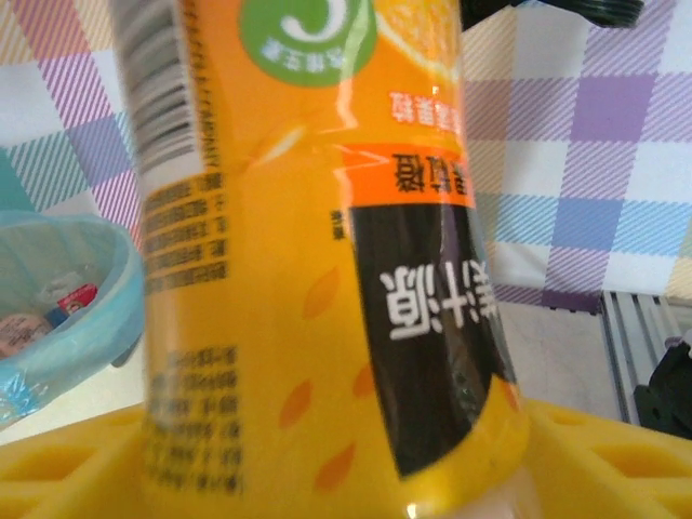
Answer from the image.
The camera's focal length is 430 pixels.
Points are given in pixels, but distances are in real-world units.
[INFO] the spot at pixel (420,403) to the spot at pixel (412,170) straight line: 1.4 in.
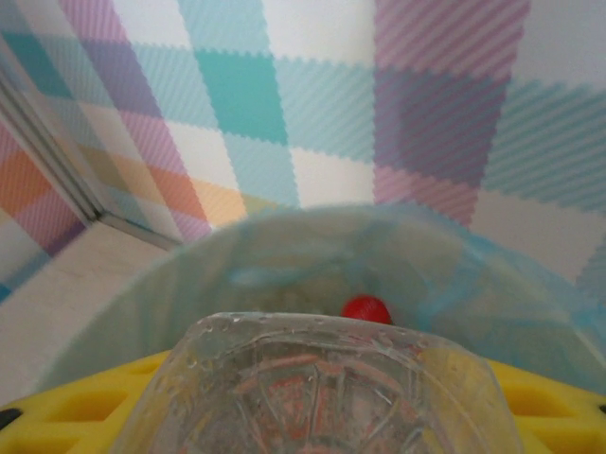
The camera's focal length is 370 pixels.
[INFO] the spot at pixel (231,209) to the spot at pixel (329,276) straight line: 10.8 in.
